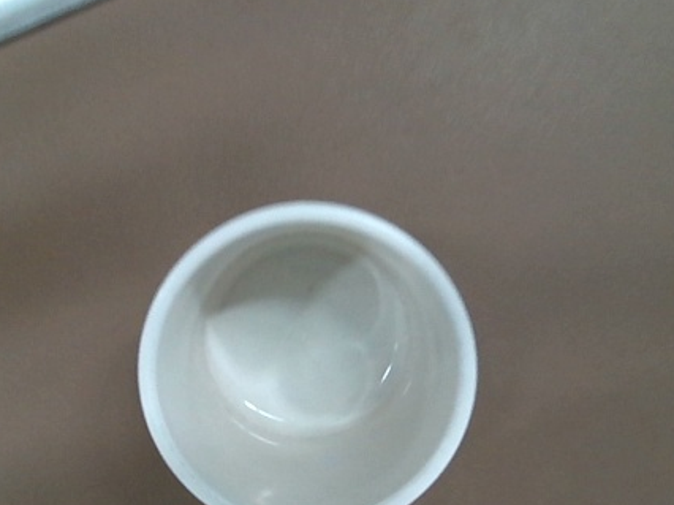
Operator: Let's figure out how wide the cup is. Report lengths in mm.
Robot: roughly 112 mm
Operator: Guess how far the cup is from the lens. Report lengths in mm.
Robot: roughly 240 mm
